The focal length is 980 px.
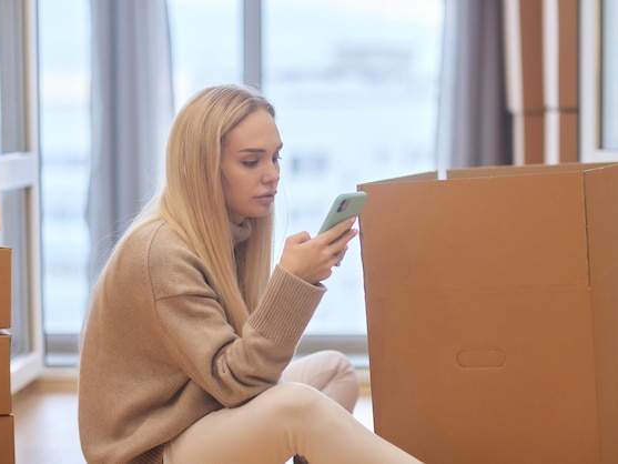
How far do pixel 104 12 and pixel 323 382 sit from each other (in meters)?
1.56

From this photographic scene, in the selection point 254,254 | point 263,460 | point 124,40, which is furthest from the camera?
point 124,40

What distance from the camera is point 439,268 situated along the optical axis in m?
1.57

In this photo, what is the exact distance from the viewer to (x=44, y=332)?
10.5 feet

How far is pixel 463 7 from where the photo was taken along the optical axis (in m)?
3.04

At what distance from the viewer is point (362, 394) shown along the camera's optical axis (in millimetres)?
3004

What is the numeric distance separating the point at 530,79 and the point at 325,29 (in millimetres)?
741

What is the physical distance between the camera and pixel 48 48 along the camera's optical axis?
10.6ft

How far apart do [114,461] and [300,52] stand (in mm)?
1990

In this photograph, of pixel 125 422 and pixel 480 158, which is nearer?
pixel 125 422

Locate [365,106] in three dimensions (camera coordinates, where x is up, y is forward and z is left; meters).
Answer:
(0.43, 3.31, -0.19)

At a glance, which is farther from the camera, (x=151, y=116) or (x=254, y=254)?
(x=151, y=116)

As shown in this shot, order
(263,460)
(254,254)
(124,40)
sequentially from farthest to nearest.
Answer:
1. (124,40)
2. (254,254)
3. (263,460)

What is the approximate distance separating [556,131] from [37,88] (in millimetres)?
1611

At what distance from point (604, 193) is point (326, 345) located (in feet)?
6.08

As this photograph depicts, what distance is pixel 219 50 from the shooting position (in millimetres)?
3240

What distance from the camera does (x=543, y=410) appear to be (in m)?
1.58

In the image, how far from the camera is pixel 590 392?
157 cm

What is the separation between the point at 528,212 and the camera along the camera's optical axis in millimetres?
1548

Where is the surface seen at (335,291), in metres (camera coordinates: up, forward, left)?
(-0.21, 3.38, -0.09)

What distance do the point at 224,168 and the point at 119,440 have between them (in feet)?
1.60

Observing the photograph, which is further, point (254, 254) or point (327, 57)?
point (327, 57)

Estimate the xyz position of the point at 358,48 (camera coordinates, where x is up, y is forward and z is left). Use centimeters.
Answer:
(62, 329, -17)
